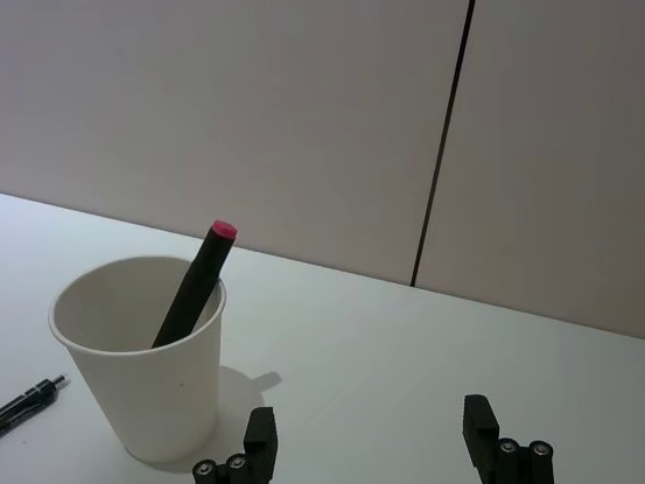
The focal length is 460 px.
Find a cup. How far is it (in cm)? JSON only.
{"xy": [153, 363], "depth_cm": 24.9}
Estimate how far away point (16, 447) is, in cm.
30.7
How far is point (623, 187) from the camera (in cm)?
37.5
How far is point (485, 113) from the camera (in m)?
0.375
